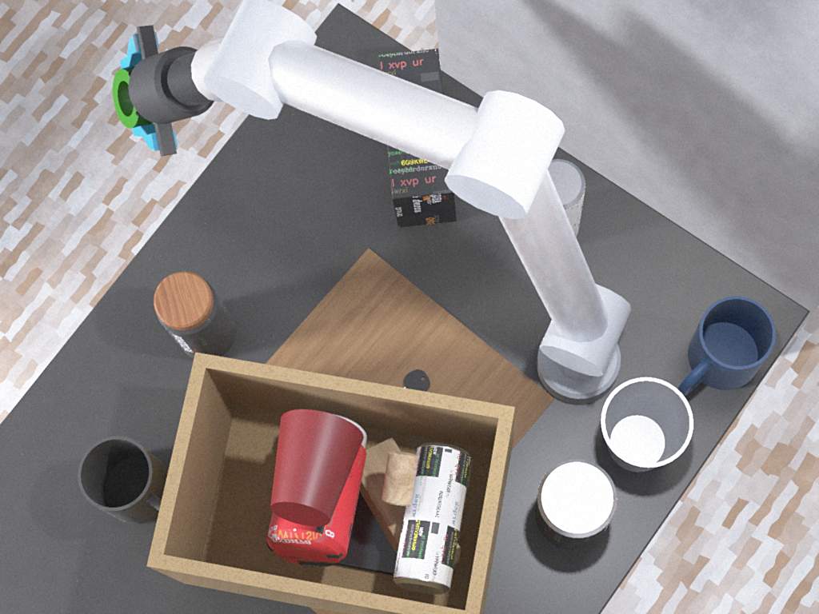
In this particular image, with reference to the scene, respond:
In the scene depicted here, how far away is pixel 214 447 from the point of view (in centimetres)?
151.4

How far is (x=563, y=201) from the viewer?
148.1 cm

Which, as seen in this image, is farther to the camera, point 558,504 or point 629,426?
point 629,426

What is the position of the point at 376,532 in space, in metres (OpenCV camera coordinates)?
(-0.033, 0.225, 1.528)

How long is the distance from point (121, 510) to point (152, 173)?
3.627 feet

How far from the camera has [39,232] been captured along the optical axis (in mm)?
2466

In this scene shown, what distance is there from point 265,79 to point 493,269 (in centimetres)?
51.9

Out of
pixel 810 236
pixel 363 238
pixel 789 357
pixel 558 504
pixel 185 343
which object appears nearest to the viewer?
pixel 558 504

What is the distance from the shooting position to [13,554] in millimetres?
1556

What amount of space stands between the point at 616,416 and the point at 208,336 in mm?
412

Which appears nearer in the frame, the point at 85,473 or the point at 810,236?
the point at 85,473

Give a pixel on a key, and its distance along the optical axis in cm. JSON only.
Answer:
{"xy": [417, 380], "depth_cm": 157.5}

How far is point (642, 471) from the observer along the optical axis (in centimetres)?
152.9

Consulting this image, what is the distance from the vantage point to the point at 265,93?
3.754 ft

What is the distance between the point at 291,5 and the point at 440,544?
53.87 inches

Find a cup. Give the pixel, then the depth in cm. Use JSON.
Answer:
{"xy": [313, 465], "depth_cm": 136.4}

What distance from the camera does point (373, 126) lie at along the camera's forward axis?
3.657 ft

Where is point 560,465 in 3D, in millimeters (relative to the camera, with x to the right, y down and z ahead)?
(141, 149, 1439)

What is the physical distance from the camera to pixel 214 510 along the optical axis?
155.2 cm
